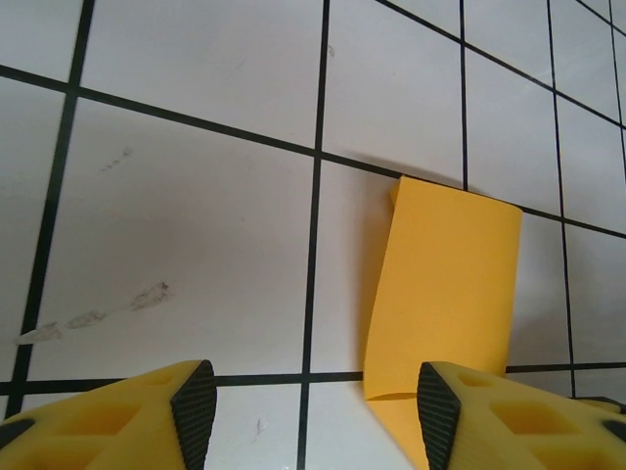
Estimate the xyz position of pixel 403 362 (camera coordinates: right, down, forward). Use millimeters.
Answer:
(43, 58, 179)

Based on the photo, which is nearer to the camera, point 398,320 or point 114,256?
point 114,256

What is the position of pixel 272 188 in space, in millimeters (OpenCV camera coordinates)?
(-17, -21, 167)

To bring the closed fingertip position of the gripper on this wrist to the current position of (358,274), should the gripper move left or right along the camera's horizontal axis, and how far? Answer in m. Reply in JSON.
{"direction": "right", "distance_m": 0.021}

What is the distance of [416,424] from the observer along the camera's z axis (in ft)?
0.595

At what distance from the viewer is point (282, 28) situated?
18.1cm

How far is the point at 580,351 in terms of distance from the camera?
0.857ft

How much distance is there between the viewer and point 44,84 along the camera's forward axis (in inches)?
5.19

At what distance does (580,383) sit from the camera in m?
0.256

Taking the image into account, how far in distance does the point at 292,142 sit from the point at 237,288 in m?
0.070

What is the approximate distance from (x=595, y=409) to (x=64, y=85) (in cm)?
17.4

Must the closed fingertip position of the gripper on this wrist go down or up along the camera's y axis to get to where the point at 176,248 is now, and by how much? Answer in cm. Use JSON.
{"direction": "up", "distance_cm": 3.0}

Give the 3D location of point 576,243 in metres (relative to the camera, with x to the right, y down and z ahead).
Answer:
(0.192, 0.004, 0.277)

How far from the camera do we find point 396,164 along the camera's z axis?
0.204 meters

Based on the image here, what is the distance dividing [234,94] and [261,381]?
120 millimetres

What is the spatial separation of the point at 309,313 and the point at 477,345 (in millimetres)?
98

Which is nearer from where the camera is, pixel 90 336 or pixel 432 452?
pixel 432 452

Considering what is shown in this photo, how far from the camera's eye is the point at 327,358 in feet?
0.555

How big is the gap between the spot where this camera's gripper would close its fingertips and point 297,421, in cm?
7.8

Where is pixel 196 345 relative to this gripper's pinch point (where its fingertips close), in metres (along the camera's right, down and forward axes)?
(-0.044, 0.006, 0.050)

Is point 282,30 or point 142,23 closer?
point 142,23

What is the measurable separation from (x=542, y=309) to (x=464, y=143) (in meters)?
0.119

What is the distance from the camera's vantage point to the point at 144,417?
66mm

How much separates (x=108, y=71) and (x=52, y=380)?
0.357 ft

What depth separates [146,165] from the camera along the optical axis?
5.67 inches

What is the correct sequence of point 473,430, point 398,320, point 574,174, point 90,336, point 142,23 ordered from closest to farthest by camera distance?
point 473,430 < point 90,336 < point 142,23 < point 398,320 < point 574,174

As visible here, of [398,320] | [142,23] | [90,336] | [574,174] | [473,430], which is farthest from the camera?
[574,174]
